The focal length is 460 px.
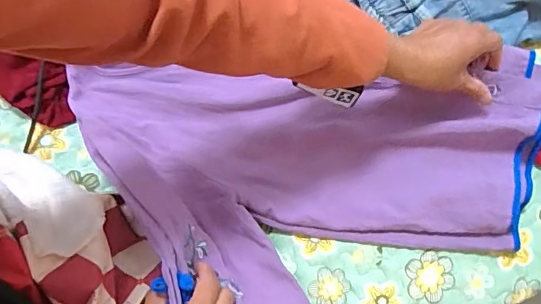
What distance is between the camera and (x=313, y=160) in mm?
520

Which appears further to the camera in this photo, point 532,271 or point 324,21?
point 532,271

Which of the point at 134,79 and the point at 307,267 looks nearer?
the point at 307,267

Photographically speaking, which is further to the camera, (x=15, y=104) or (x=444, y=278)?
(x=15, y=104)

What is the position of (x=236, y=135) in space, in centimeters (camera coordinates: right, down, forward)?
(-3.7, -1.8, 54.5)

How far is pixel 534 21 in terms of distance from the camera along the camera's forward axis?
543 millimetres

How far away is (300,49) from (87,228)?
0.817ft

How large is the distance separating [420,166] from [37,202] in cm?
38.1

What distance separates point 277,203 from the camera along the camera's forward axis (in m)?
0.50

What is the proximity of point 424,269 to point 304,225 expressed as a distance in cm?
14.0

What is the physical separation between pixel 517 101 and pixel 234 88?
12.65 inches

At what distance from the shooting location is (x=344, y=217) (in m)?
0.49

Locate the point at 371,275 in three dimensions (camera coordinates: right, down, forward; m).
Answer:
(0.111, 0.136, 0.488)

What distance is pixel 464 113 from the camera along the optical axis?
50.7 cm

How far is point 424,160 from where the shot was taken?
1.623ft

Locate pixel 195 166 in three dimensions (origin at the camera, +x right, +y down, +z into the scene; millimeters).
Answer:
(-82, 18, 529)

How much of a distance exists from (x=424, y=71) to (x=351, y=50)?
100mm

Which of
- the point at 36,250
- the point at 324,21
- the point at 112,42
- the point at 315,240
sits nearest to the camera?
the point at 112,42

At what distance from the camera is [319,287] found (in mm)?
489

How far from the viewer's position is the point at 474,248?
0.48m

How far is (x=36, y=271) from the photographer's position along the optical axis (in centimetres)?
40.2

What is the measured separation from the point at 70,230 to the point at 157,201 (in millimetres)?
80

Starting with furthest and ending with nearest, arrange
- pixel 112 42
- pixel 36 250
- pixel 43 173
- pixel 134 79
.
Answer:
pixel 134 79 > pixel 43 173 > pixel 36 250 > pixel 112 42
